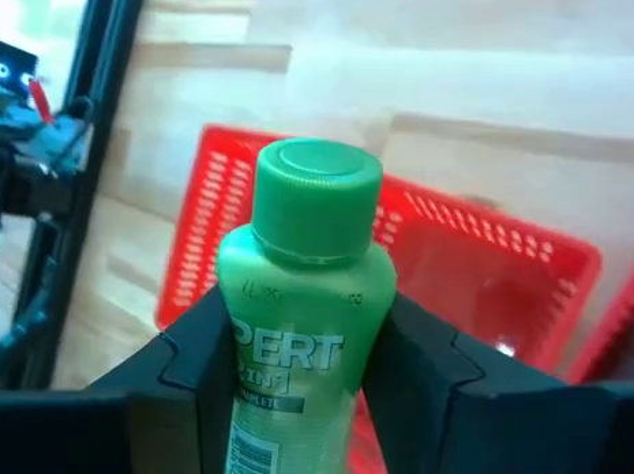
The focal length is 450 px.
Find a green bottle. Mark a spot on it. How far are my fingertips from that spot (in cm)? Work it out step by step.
Where the fingertips would meet: at (303, 304), depth ≈ 10.9 cm
Green bottle: at (307, 275), depth ≈ 7.9 cm
Forward = object depth - fingertip depth = 7.9 - 10.9 = -3.0 cm
Right of the fingertips ≈ -0.2 cm
Down from the fingertips ≈ -1.0 cm
Straight-line distance = √(forward² + right² + down²) = √((-3.0)² + (-0.2)² + (-1.0)²) = 3.2 cm
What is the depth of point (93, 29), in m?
0.484
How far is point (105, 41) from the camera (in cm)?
47.1
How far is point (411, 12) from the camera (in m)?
0.300
